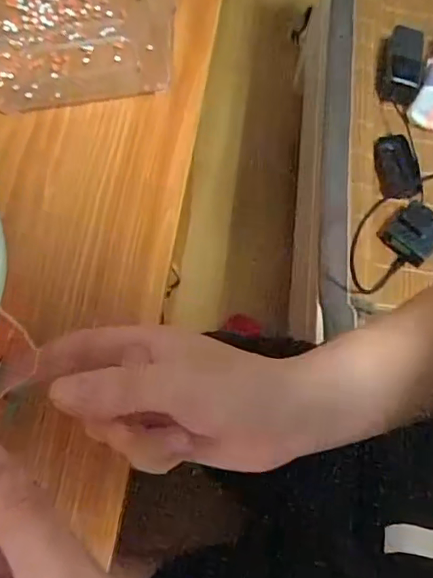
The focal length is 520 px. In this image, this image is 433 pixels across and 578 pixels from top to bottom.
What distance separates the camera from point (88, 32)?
1.525ft

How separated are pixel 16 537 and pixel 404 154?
0.871 meters

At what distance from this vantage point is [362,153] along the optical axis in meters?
0.881

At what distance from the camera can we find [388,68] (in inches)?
36.19

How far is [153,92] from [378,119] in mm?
569

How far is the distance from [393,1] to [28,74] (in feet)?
3.246

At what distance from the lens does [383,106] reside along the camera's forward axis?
89.2cm

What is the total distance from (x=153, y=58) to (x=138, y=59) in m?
0.013

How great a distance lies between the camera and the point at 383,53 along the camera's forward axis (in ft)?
3.112

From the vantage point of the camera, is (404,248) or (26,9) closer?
(26,9)

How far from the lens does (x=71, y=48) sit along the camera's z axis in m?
0.451

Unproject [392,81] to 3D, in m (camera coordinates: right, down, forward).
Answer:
(0.305, -0.361, 0.909)

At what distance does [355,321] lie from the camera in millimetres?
751

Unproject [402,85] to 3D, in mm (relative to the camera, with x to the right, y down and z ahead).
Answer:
(319, -352, 904)

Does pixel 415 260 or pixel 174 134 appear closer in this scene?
pixel 174 134

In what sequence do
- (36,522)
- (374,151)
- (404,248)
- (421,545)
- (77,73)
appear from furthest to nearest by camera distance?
(374,151)
(404,248)
(77,73)
(421,545)
(36,522)

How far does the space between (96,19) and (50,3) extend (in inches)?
1.74

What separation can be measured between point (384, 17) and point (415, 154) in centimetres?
46.2

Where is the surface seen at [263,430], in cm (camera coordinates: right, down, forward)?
(2.4, 7.3, 26.8)

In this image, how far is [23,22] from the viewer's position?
1.505 ft

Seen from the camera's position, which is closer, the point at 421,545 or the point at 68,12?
the point at 421,545

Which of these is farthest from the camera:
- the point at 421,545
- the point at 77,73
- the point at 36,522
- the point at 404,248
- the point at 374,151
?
the point at 374,151

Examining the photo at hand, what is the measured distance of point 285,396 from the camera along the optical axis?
26.7 centimetres
